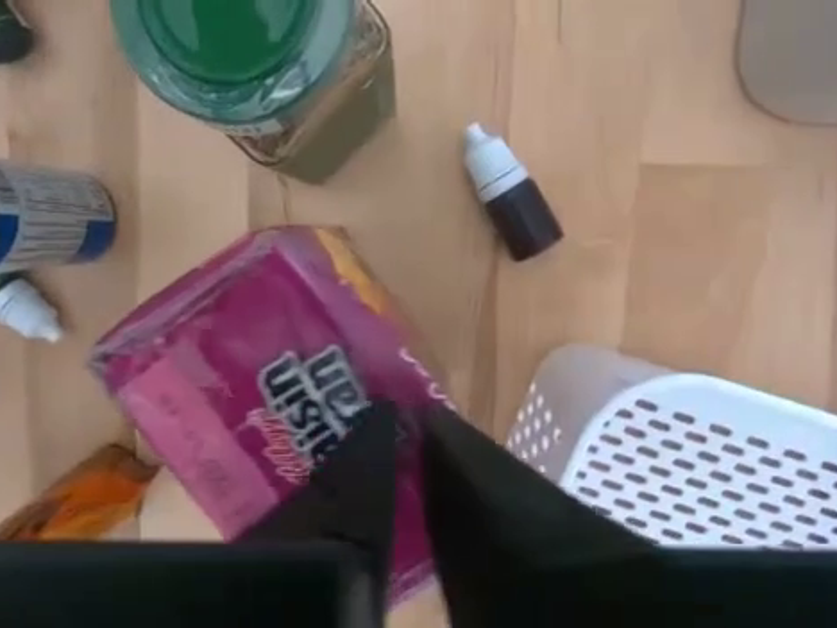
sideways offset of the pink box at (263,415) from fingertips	left 0.027 metres
